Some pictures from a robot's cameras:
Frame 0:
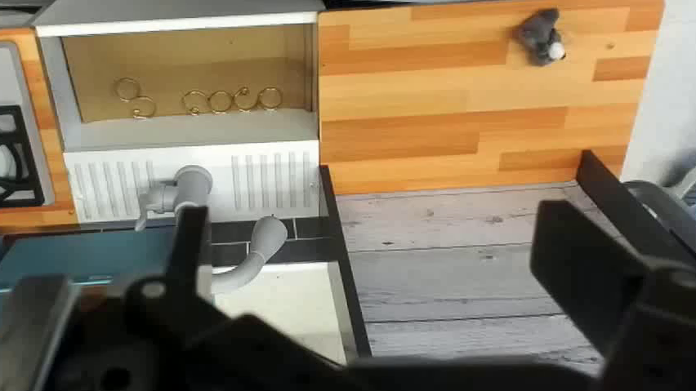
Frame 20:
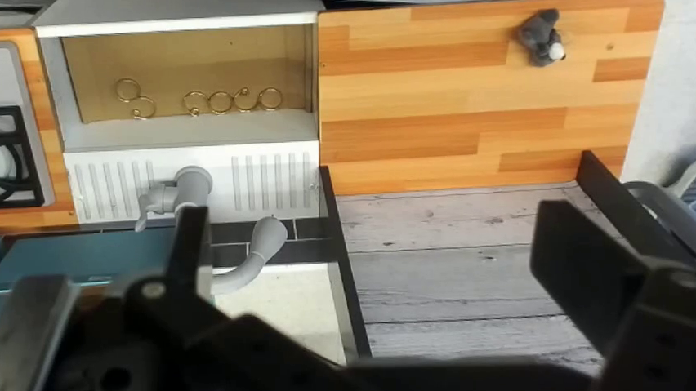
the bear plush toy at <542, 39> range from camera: 72.2 cm.
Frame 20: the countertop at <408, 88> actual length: 42.7 cm.
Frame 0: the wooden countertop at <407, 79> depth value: 76.8 cm.
